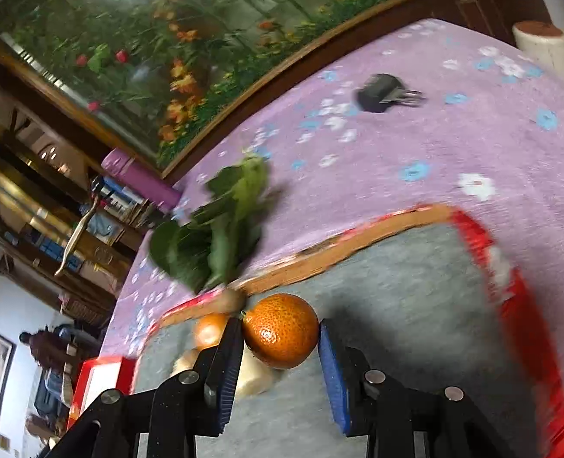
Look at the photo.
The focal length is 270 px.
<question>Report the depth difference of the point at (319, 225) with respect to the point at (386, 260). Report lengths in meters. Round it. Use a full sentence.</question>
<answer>Taking the point at (386, 260) as the reference, the point at (319, 225) is farther away by 0.07 meters.</answer>
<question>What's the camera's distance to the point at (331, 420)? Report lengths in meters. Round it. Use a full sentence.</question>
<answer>The distance between the lens and the point at (331, 420) is 0.11 meters.</answer>
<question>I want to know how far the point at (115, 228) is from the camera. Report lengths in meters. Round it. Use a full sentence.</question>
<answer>Along the camera's viewing axis, the point at (115, 228) is 1.73 meters out.</answer>
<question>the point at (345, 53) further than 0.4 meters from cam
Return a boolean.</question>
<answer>True</answer>
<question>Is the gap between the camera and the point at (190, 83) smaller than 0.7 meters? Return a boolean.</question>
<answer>False</answer>
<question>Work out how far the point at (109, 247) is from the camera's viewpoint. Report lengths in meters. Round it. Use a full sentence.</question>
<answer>The camera's distance to the point at (109, 247) comes out to 1.09 meters.</answer>
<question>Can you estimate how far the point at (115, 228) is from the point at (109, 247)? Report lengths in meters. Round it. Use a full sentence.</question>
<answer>The vector from the point at (109, 247) to the point at (115, 228) has a length of 0.77 meters.</answer>
